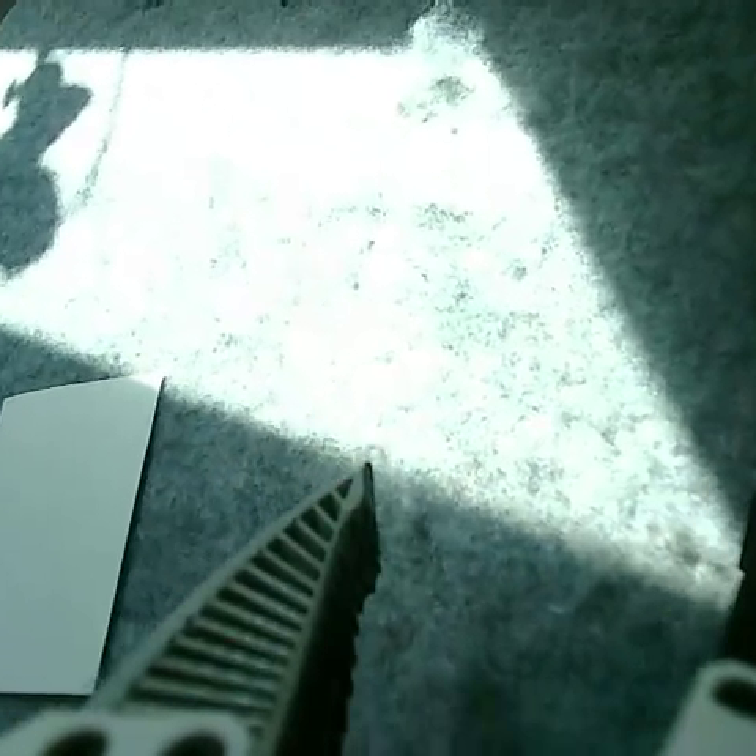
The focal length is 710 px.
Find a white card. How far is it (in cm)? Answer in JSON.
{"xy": [49, 534], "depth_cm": 20.3}
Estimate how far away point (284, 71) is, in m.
0.260
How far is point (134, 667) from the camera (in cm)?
8.2
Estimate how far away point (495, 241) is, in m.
0.190
